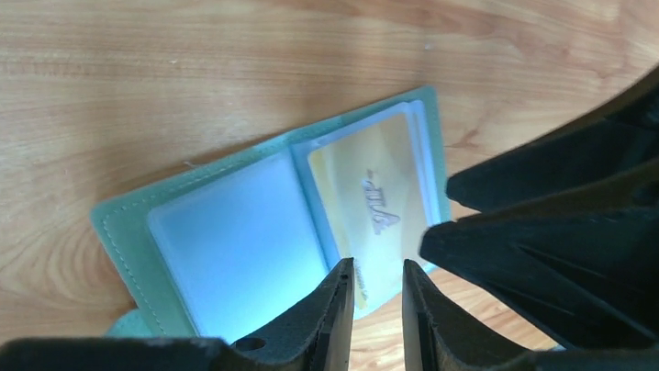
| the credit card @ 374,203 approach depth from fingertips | 4.5 centimeters |
